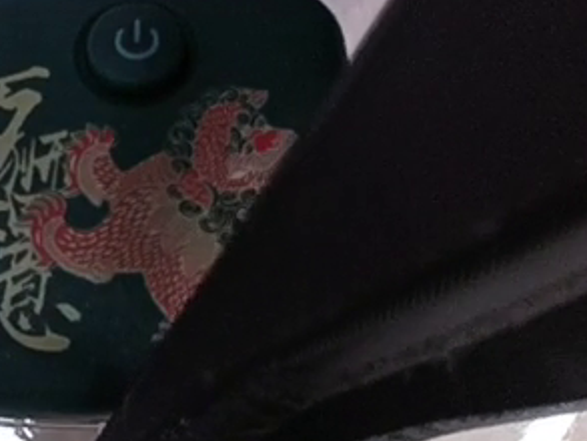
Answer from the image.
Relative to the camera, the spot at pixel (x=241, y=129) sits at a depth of 8.4 centimetres.
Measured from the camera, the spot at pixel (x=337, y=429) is 6.5 centimetres away.
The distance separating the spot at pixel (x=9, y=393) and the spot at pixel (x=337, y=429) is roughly 3.5 centimetres.
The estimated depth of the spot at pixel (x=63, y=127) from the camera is 7.9 centimetres.
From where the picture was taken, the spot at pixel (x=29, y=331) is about 7.2 centimetres away.
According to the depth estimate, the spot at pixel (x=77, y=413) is 7.4 centimetres from the camera.
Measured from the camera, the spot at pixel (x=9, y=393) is 7.1 centimetres away.
